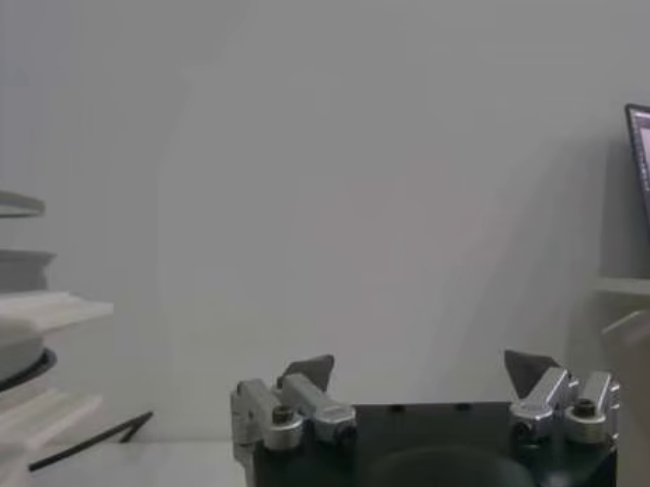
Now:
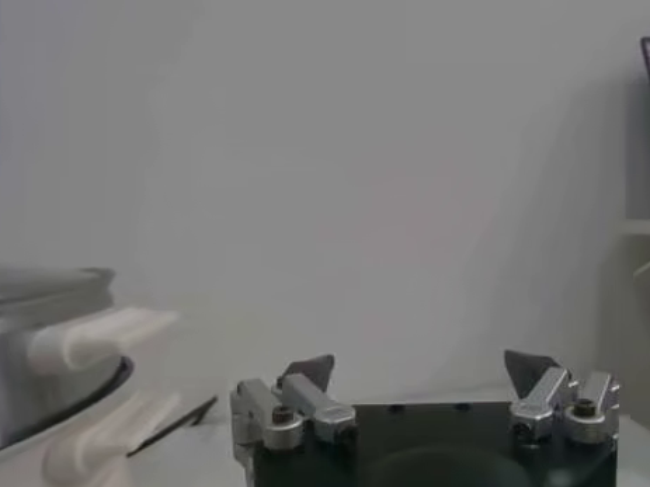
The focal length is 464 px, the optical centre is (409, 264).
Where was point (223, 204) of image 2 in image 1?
[193, 210]
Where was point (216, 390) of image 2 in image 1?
[156, 405]
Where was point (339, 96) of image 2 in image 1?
[327, 118]
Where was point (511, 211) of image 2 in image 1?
[486, 254]
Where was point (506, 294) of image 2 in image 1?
[473, 337]
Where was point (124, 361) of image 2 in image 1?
[45, 354]
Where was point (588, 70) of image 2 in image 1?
[574, 128]
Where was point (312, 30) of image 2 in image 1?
[309, 52]
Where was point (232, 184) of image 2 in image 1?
[205, 191]
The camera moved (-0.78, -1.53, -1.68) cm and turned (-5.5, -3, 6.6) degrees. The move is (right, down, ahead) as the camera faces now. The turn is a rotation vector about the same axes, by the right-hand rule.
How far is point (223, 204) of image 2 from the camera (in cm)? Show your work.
Same point in image 1: (193, 210)
Lens distortion: small
Without the rotation = (193, 210) rotated by (5.5, 3, -6.6) degrees = (212, 190)
Disparity in y = 190 - 204 = -14 px
Pixels from centre = 190 - 264 = -74 px
Depth = (focal length * move down - pixels from centre * move ahead) / disparity = (464 * (-1.53) - (-74) * (-1.68)) / (-14) = (-709.92 - 124.32) / (-14) = -834.24 / (-14) = 59.6 cm
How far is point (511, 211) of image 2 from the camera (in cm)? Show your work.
Same point in image 1: (486, 254)
Lens distortion: small
Without the rotation = (486, 254) rotated by (5.5, 3, -6.6) degrees = (508, 199)
Disparity in y = 199 - 211 = -12 px
Pixels from centre = 199 - 264 = -65 px
Depth = (focal length * move down - pixels from centre * move ahead) / disparity = (464 * (-1.53) - (-65) * (-1.68)) / (-12) = (-709.92 - 109.2) / (-12) = -819.12 / (-12) = 68.3 cm
